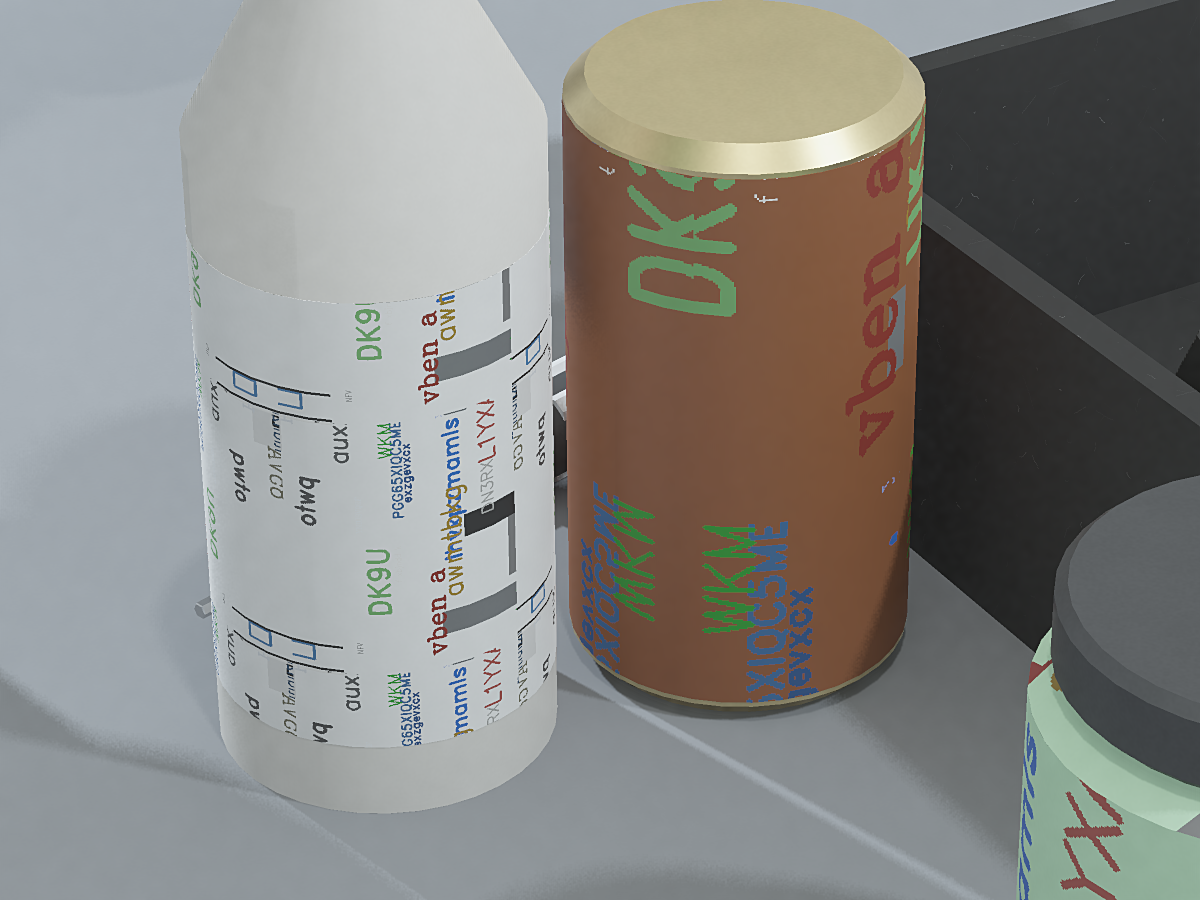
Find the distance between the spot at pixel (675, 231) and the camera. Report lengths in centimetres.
Depth: 74.7 centimetres.
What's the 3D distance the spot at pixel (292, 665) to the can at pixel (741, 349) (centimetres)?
approx 9.9 centimetres
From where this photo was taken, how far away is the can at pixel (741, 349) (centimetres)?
Around 75.7 centimetres.
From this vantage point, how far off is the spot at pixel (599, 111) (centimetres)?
Close to 75.2 centimetres.
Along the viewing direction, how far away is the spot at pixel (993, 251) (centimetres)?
80.2 centimetres.
